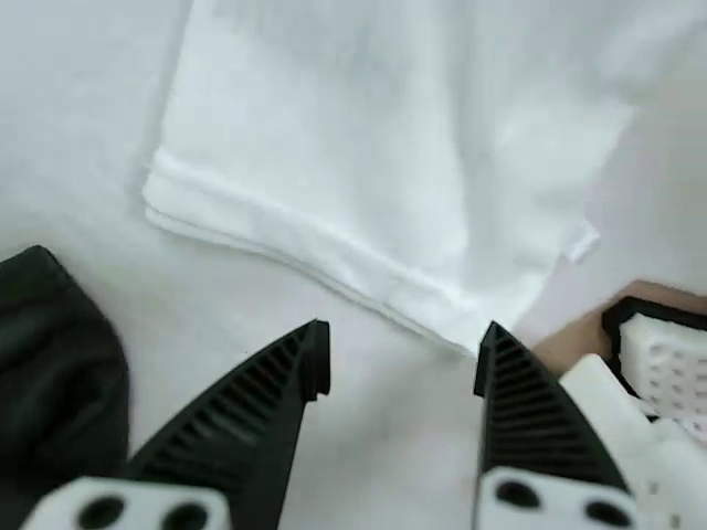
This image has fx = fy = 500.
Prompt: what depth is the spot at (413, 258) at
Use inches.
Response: Approximately 7.9 inches.

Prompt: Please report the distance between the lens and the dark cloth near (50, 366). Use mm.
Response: It's 201 millimeters away.

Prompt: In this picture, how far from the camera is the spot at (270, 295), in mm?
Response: 204 millimeters from the camera.

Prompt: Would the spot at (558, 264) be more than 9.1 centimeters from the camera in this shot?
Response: yes

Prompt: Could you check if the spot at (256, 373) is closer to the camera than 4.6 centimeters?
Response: no

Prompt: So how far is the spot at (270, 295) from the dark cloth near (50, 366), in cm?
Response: My estimate is 9.2 centimeters.

